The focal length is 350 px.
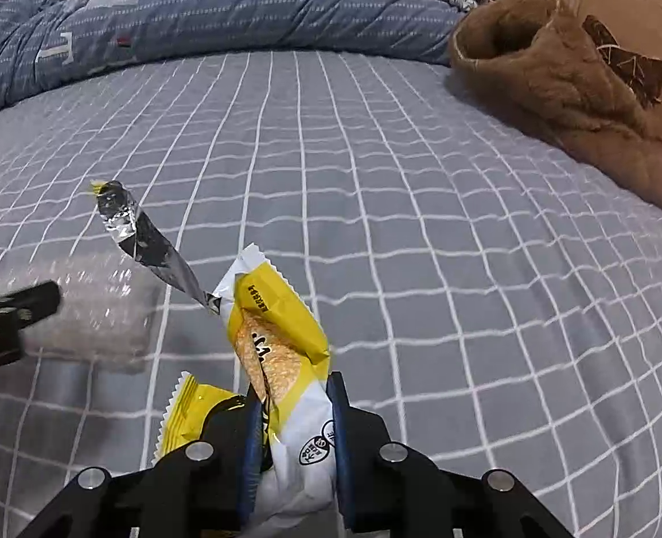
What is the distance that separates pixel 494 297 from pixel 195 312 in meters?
0.209

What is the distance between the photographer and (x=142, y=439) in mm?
150

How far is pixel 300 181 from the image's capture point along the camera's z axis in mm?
311

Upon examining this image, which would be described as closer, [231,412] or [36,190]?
[231,412]

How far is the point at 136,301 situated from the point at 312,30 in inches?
27.36

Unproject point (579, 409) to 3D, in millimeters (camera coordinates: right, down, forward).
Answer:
(171, 88, 181)

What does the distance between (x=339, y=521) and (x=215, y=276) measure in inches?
6.73

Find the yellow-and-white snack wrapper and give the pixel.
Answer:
[285,361]

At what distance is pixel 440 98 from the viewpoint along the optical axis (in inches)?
20.97

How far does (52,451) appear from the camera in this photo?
0.439 feet

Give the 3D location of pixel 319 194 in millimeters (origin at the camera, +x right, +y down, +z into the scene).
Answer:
(-9, -64, 299)

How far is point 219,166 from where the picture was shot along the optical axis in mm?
330

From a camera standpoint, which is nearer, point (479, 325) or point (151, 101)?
point (479, 325)

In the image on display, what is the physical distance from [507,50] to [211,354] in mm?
632

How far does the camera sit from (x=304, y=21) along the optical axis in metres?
0.621

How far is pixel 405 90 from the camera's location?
1.777ft

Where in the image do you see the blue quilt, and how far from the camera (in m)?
(176, 23), 0.571 m

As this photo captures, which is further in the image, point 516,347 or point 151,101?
point 151,101

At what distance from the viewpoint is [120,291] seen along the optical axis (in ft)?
0.714
